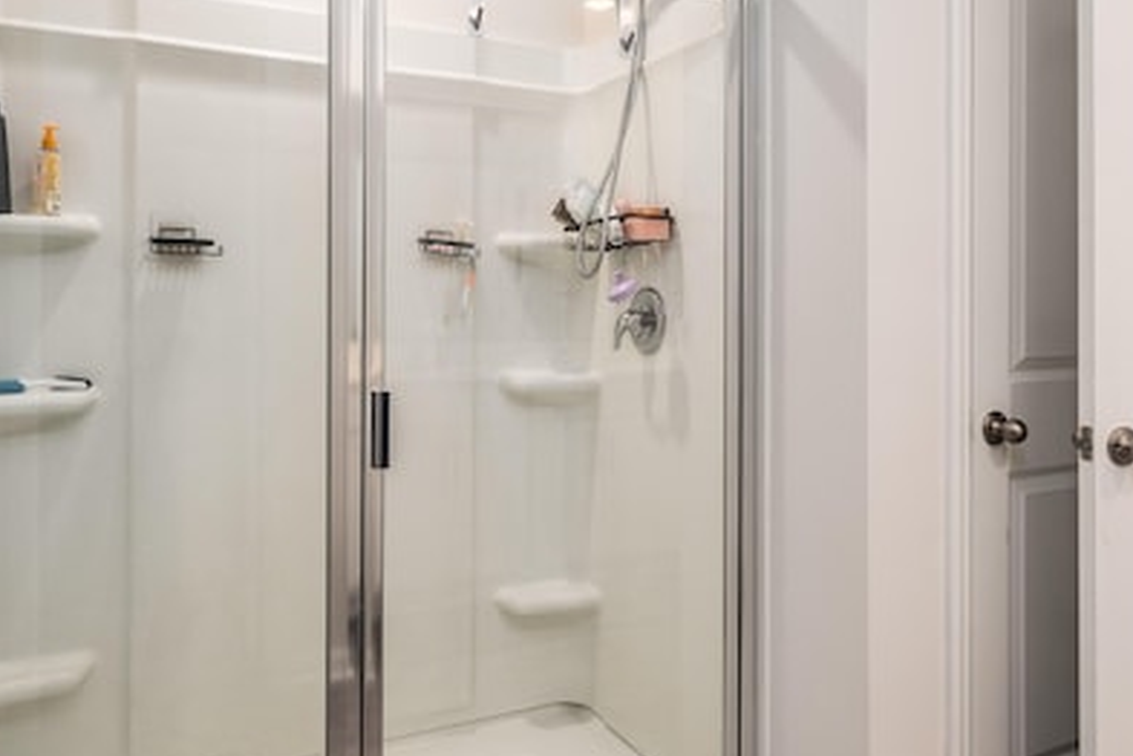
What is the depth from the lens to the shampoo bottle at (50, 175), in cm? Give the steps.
Edge pixels: (50, 123), (48, 215)
Actual span across the line of sight ~ 19.1 cm
Span in the image = sqrt((50 - 48)**2 + (215 - 123)**2) = 92 px
Focal length ~ 890 px
Distance = focal length * actual span / span in the image = 890 * 19.1 / 92 = 184.8 cm
